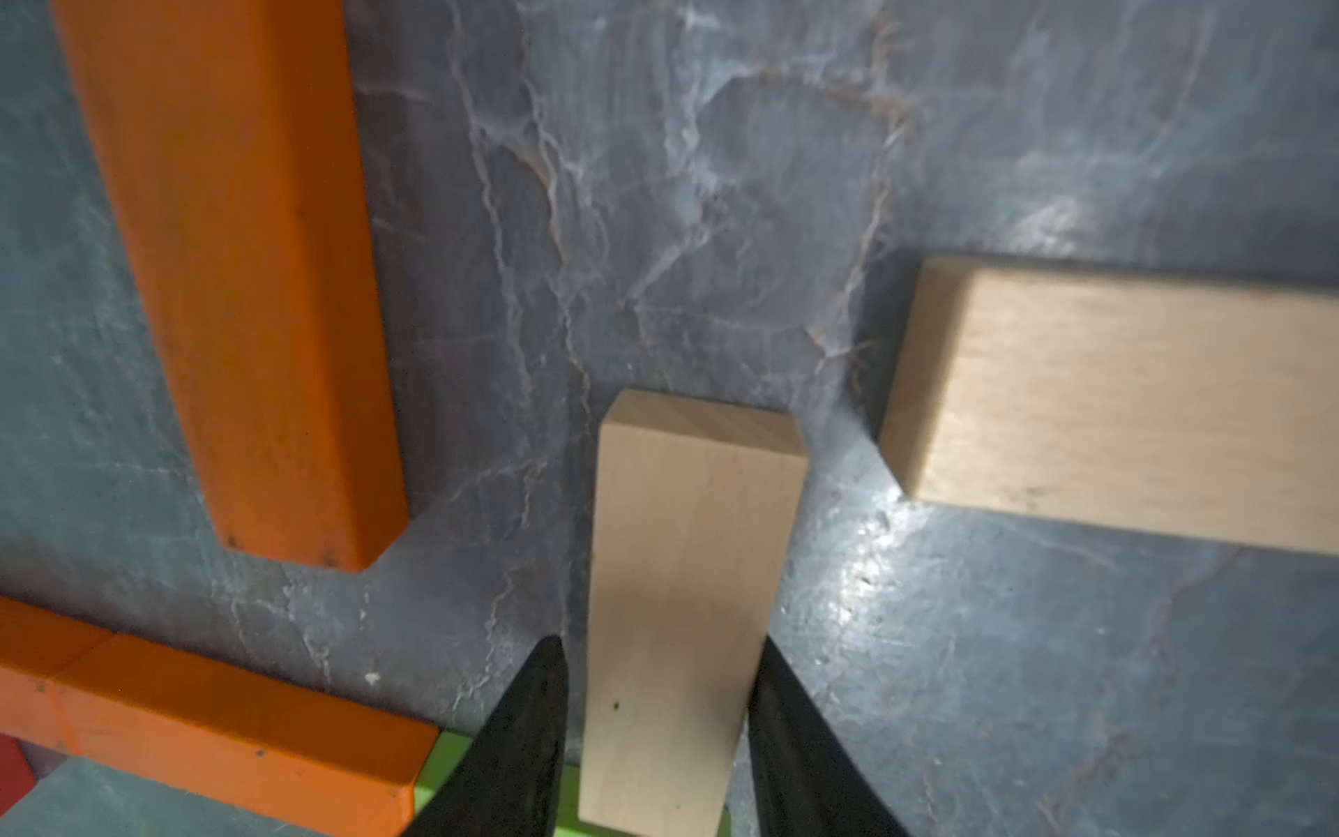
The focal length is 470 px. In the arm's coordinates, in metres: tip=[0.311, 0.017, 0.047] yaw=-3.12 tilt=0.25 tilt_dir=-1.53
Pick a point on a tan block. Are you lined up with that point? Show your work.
Tan block: pixel (696, 543)
Spot straight below the gripper: (661, 672)
Error right in the picture: about 0.005 m
Error up in the picture: about 0.035 m
Picture right, in the arm's axes = (cos(yaw), sin(yaw)) = (cos(-3.12), sin(-3.12)) = (-1.000, -0.022)
Picture up, in the arm's axes = (-sin(yaw), cos(yaw)) = (0.022, -1.000)
Move = error right * picture right + error up * picture up = 0.005 * (-1.000, -0.022) + 0.035 * (0.022, -1.000) = (-0.004, -0.035) m
Goal = tip + move = (0.311, 0.017) + (-0.004, -0.035) = (0.307, -0.018) m
Distance to move = sqrt((-0.004)^2 + (-0.035)^2) = 0.035 m
Lined up (within 0.02 m)? 0.035 >= 0.02, so no
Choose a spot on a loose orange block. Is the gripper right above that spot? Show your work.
Loose orange block: pixel (240, 290)
Spot straight below the gripper: (661, 672)
Error right in the picture: about -0.067 m
Error up in the picture: about 0.070 m
Picture right, in the arm's axes = (cos(yaw), sin(yaw)) = (cos(-3.12), sin(-3.12)) = (-1.000, -0.022)
Picture up, in the arm's axes = (-sin(yaw), cos(yaw)) = (0.022, -1.000)
Move = error right * picture right + error up * picture up = -0.067 * (-1.000, -0.022) + 0.070 * (0.022, -1.000) = (0.069, -0.069) m
Goal = tip + move = (0.311, 0.017) + (0.069, -0.069) = (0.380, -0.052) m
Distance to move = sqrt(0.069^2 + (-0.069)^2) = 0.098 m
Lined up (within 0.02 m)? 0.098 >= 0.02, so no
